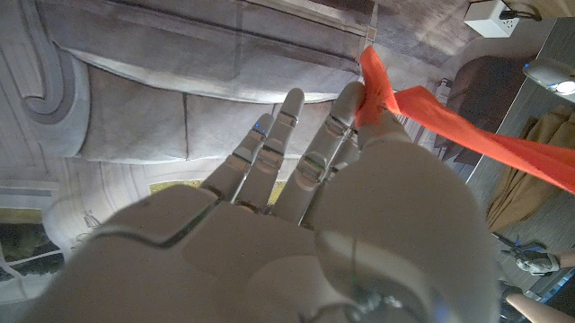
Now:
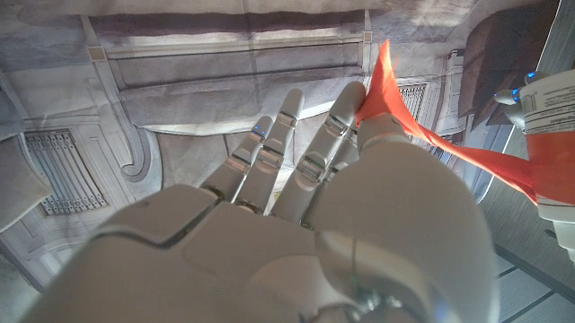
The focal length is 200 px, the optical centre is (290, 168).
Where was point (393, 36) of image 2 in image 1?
[395, 42]
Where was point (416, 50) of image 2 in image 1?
[413, 66]
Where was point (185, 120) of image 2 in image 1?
[134, 60]
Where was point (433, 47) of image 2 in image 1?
[429, 68]
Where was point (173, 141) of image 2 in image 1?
[113, 83]
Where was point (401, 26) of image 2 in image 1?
[404, 35]
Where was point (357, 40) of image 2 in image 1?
[360, 33]
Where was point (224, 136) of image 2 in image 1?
[183, 96]
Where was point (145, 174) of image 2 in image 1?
[61, 117]
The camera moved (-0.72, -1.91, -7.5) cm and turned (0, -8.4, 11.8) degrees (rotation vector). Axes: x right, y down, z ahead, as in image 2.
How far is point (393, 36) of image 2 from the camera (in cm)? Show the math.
Match in image 1: (395, 42)
Lens distortion: small, but non-square pixels can throw off triangulation
Depth by eye: about 55.0 cm
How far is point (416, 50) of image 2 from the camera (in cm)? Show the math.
Match in image 1: (413, 66)
Lens distortion: small, but non-square pixels can throw off triangulation
Depth by eye: about 58.9 cm
